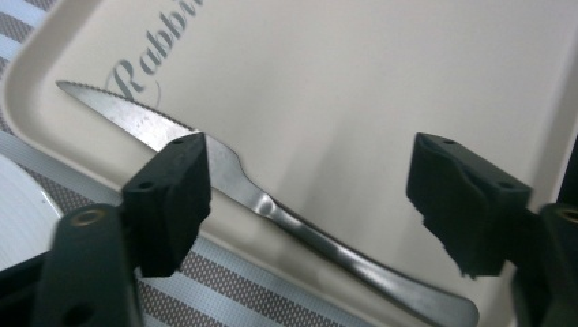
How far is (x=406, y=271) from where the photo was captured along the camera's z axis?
144mm

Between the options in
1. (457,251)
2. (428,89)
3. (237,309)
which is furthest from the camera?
(428,89)

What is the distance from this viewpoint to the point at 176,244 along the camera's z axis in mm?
76

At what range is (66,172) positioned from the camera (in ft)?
0.481

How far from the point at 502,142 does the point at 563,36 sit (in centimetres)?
8.2

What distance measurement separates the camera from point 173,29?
0.542ft

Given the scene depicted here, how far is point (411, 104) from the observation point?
16.3cm

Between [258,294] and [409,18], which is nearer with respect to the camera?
[258,294]

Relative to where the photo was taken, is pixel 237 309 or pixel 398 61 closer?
pixel 237 309

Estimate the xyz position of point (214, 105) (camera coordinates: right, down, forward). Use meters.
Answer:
(-0.040, -0.031, 0.157)

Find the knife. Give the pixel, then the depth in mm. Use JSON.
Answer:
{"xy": [273, 205], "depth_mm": 147}

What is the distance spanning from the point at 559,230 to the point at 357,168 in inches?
3.77

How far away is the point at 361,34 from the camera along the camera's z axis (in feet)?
0.559

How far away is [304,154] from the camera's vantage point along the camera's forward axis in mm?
154

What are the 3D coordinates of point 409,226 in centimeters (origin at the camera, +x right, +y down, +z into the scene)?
(6.1, 3.2, 14.9)

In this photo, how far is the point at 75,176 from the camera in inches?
5.79

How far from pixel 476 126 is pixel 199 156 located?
0.492 feet

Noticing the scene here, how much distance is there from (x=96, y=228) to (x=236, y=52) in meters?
0.126
